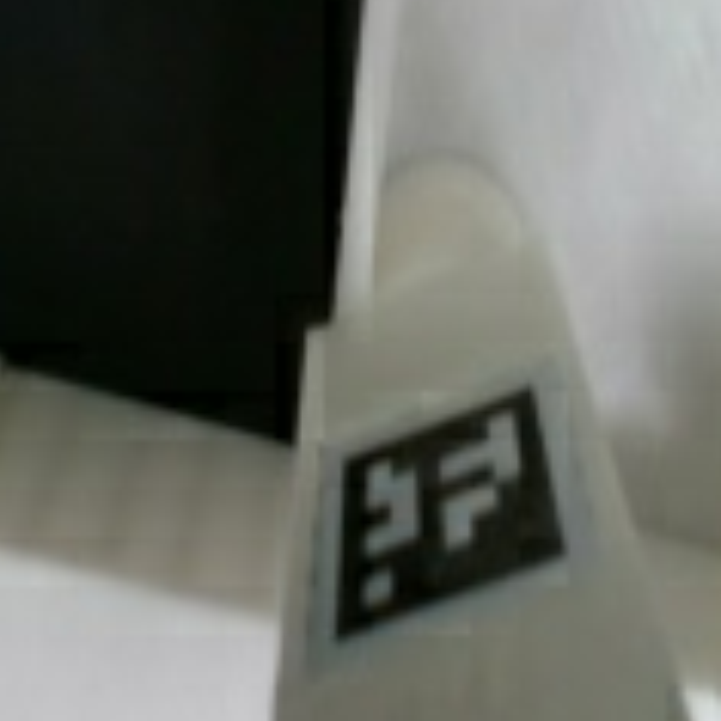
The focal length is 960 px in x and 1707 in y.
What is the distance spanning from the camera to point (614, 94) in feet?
0.458

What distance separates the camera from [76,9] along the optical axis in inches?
5.53

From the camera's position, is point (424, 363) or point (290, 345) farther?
point (290, 345)

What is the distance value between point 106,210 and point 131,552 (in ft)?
0.107

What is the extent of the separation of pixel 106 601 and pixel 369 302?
0.041 meters

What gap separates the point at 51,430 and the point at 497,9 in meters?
0.074

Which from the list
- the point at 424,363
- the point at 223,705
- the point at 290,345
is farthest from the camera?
the point at 290,345

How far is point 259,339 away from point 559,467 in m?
0.072

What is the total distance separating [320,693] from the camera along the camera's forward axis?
7.7 cm

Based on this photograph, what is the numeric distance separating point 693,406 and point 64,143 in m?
0.099

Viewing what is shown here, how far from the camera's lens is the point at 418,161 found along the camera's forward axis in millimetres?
141

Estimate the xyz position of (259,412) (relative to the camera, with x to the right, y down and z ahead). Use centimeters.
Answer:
(-1.6, 0.5, 15.3)

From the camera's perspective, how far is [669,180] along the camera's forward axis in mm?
142

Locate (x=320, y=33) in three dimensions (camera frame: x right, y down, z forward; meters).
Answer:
(-0.006, -0.027, 0.140)

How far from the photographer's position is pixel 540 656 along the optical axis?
7.2 centimetres

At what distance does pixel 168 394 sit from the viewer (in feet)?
0.502

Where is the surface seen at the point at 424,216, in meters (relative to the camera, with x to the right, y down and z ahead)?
(0.009, -0.011, 0.133)

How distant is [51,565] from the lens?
0.126 meters

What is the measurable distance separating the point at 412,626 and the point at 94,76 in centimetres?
8.5

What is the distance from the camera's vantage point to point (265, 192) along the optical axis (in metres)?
0.146

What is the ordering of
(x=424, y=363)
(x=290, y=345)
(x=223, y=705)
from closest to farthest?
(x=424, y=363) < (x=223, y=705) < (x=290, y=345)

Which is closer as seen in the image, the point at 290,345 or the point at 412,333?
the point at 412,333

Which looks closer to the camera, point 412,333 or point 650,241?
point 412,333
